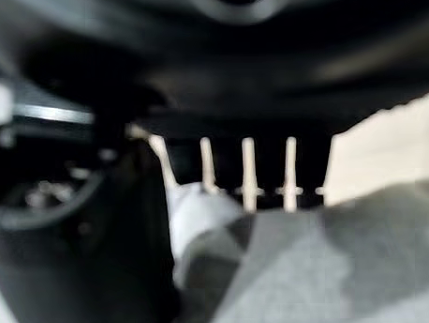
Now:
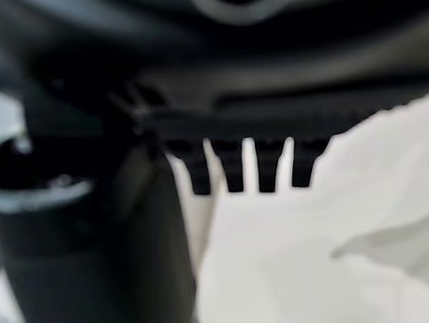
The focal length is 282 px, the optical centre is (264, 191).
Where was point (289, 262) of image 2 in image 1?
hidden
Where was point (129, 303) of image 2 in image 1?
on the gripper
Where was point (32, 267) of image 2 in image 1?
on the gripper
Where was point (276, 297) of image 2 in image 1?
hidden
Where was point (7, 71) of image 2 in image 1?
on the gripper
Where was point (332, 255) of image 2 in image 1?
hidden
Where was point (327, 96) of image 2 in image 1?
on the gripper
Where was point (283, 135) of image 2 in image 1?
on the gripper
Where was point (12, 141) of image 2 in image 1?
on the gripper
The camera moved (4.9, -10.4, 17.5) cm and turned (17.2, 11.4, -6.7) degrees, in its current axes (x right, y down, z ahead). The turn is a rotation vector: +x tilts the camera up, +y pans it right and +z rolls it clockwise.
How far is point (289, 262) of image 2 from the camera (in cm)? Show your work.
In image 1: hidden, so can't triangulate
Depth ≈ 37.1 cm
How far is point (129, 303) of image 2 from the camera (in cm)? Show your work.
In image 1: it moves with the camera, so can't triangulate
Depth ≈ 7.8 cm
